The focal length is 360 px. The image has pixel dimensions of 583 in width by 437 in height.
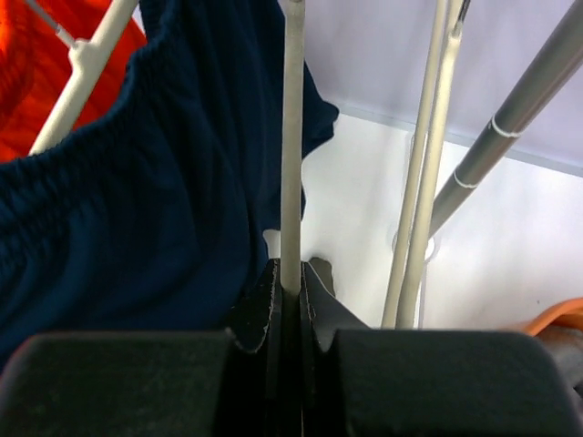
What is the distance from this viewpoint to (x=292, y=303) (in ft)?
0.353

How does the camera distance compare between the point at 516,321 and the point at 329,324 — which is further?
the point at 516,321

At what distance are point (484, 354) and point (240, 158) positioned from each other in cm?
32.5

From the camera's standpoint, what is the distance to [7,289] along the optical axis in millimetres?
168

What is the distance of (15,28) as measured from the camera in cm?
21.0

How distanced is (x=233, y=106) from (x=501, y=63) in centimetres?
35.3

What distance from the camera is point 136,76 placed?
0.184 metres

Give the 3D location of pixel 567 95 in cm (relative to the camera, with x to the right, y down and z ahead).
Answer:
(35.0, -16.3, 45.2)

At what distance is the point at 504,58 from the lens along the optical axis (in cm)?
43.4

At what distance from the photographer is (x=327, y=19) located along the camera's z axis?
0.472 meters

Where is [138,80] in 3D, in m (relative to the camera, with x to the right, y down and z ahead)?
(-0.083, -0.075, 0.188)

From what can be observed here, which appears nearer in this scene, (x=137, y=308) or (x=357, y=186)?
(x=137, y=308)

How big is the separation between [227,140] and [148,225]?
10.6 cm

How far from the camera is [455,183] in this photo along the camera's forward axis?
0.999ft

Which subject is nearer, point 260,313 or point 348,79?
point 260,313

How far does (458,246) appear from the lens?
0.532 m

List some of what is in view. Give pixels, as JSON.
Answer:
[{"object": "empty hanger", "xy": [291, 137]}]

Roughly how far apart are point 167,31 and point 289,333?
179 mm
